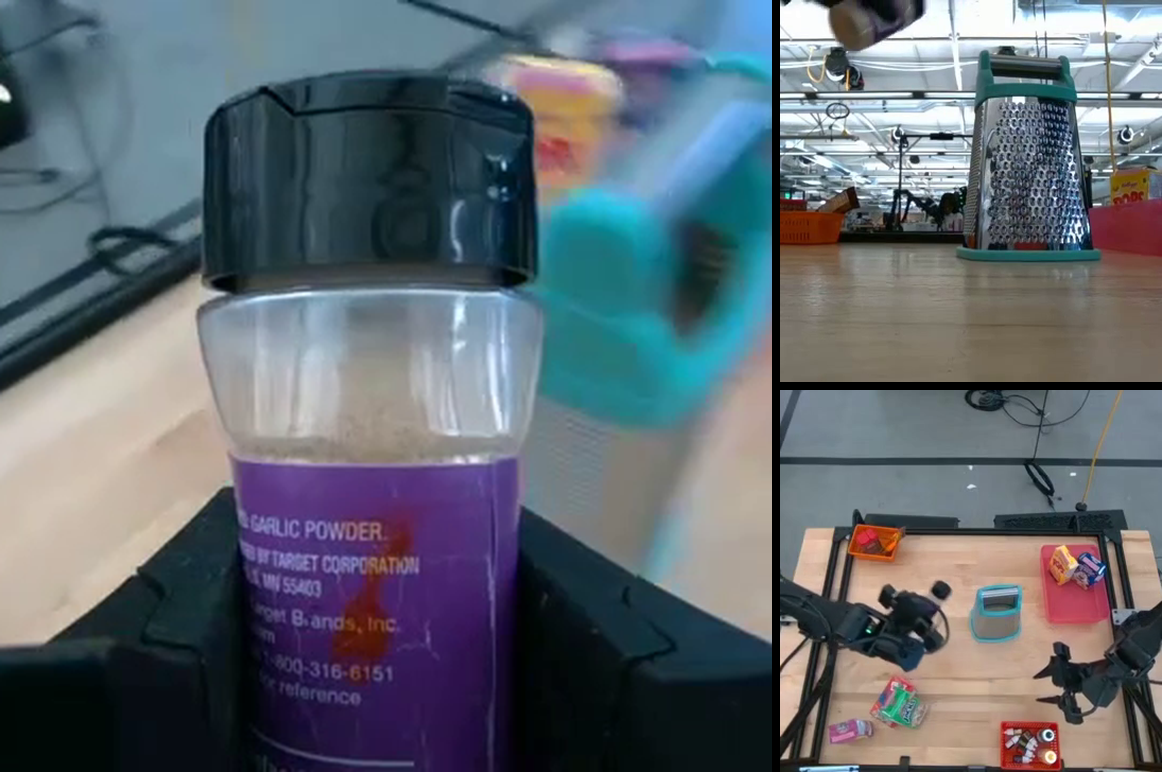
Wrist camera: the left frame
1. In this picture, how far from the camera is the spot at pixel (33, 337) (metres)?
0.462m.
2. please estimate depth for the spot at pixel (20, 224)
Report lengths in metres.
1.917m.
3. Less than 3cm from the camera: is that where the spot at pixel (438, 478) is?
No.
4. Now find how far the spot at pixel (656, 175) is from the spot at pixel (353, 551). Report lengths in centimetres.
17.3cm.
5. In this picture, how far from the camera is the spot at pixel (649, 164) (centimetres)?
20.9cm.
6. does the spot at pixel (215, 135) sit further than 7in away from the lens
No.
